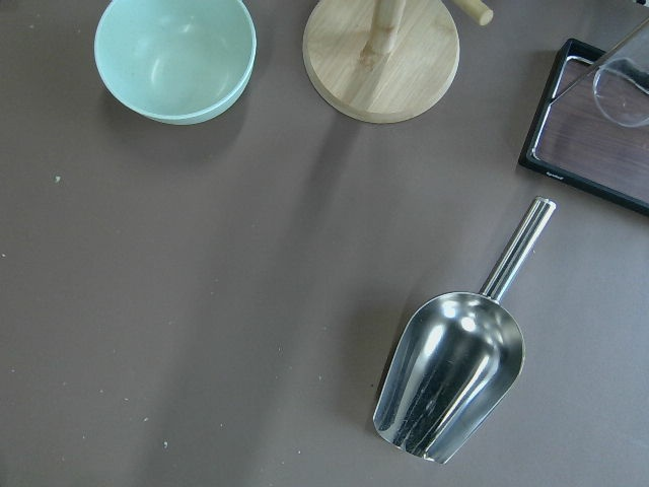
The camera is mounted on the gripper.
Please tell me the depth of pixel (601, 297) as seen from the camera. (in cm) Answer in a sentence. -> The range from the camera to pixel (601, 297) is 42.2 centimeters.
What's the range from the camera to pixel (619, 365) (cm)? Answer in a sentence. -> From where the picture was taken, pixel (619, 365) is about 41.3 centimeters away.
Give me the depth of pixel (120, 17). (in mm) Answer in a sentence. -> Looking through the camera, pixel (120, 17) is about 401 millimeters away.
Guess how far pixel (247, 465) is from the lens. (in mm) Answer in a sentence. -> In this image, the depth of pixel (247, 465) is roughly 396 millimeters.
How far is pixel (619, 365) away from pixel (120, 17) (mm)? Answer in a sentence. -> In the real scene, pixel (619, 365) and pixel (120, 17) are separated by 530 millimeters, point to point.
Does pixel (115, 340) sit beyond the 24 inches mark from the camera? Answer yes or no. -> No
